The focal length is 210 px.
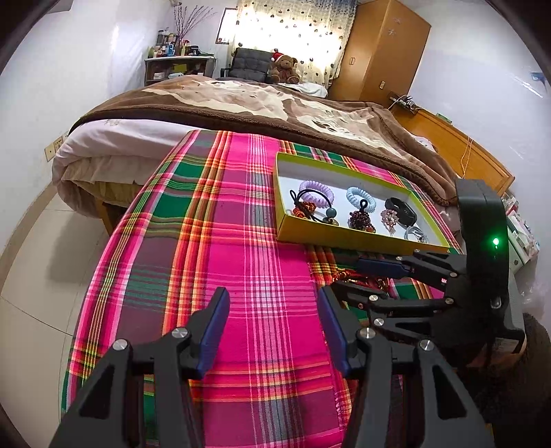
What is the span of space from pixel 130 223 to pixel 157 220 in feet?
0.096

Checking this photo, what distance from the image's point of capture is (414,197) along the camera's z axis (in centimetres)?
33.7

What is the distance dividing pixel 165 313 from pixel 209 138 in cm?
32.4

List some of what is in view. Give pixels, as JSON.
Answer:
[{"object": "bracelet", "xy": [348, 276]}]

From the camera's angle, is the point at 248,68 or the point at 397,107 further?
the point at 248,68

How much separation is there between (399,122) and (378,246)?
206.0 centimetres

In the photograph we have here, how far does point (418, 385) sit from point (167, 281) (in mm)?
174

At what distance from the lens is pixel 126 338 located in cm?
11.1

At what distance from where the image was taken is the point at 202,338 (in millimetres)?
74

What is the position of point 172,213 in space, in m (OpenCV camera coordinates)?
(-0.105, -0.024, 0.205)

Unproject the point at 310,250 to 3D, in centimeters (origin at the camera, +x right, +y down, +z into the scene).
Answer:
(4.0, 1.4, 21.8)

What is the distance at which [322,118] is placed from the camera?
1.026 meters

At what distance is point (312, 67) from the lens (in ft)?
6.320

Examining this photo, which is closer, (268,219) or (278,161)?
(268,219)

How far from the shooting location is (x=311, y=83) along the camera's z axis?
2.008 m

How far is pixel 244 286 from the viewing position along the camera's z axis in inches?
6.74

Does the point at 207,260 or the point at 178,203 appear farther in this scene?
the point at 178,203

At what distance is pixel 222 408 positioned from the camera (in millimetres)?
101
